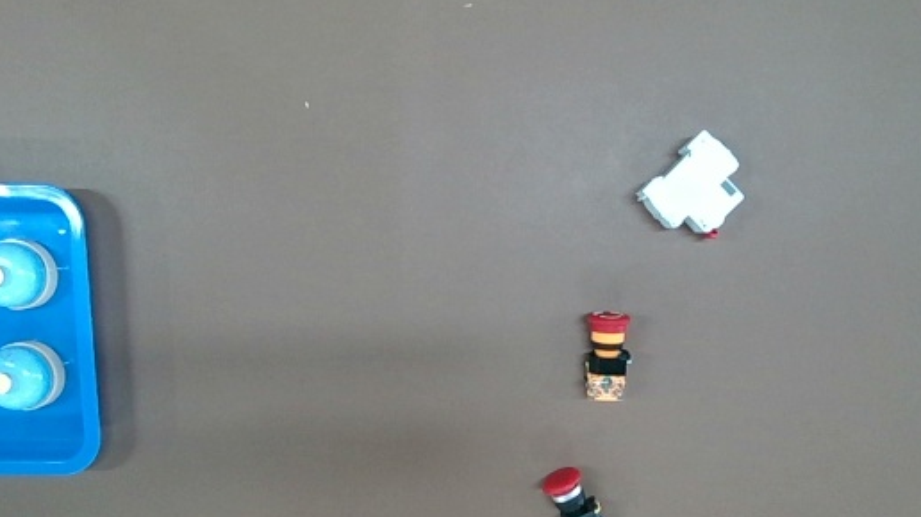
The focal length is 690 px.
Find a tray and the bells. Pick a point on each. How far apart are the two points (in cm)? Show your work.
Tray: pixel (84, 341), depth: about 61.1 cm
Bells: pixel (13, 277), depth: about 59.4 cm
Gap in the image plane: about 7.7 cm
Depth gap = 61.1 - 59.4 = 1.7 cm
Total distance = sqrt(gap in the image plane^2 + depth gap^2) = sqrt(7.7^2 + 1.7^2) = 7.9 cm
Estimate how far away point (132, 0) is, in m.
0.605
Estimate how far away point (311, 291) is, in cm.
63.3
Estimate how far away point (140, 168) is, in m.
0.623
